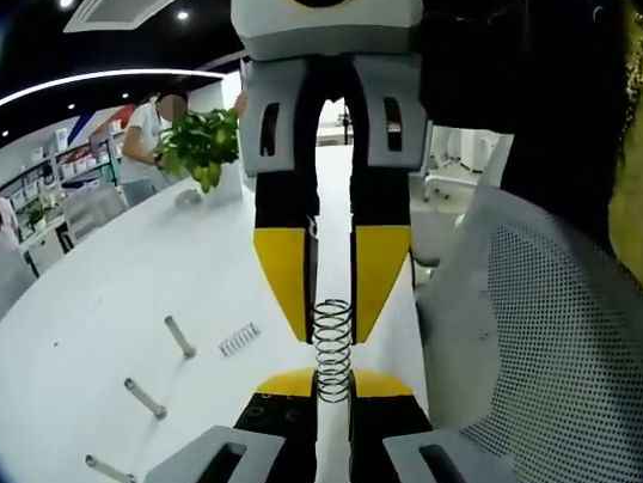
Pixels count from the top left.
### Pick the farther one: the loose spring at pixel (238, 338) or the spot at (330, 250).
the spot at (330, 250)

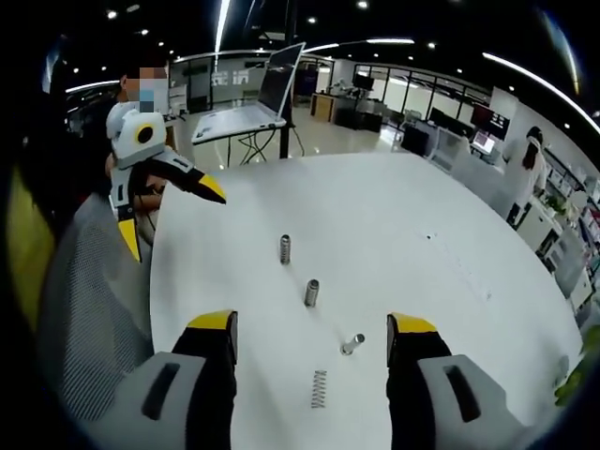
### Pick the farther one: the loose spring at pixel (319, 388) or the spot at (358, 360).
the spot at (358, 360)

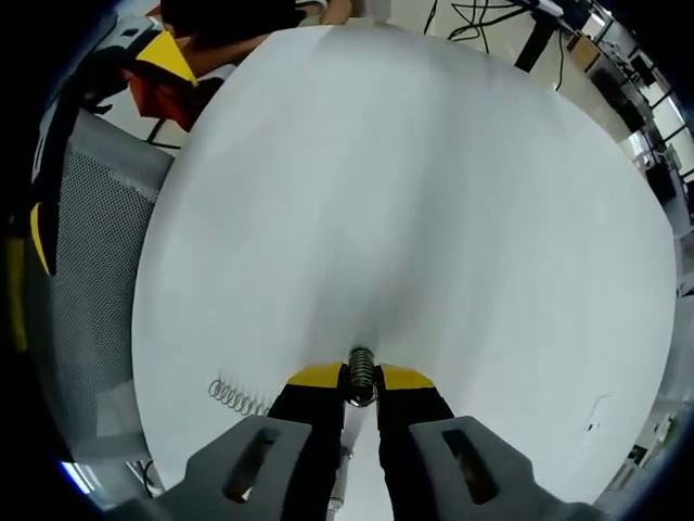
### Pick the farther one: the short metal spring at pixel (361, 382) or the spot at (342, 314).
the spot at (342, 314)

